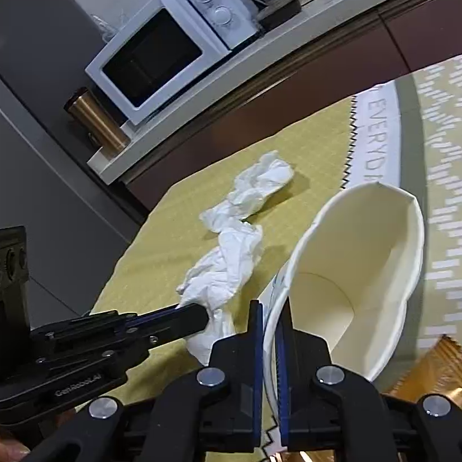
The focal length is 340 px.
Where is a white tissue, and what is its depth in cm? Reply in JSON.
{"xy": [270, 173], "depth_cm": 32.3}
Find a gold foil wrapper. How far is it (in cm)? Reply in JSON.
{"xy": [447, 370], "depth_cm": 12.0}
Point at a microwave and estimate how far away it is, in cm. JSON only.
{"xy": [201, 17], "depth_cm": 72.3}
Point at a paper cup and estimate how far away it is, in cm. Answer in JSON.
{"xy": [351, 274], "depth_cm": 13.8}
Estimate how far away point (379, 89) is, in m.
0.33
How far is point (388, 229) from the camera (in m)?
0.13
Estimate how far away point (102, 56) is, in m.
0.80
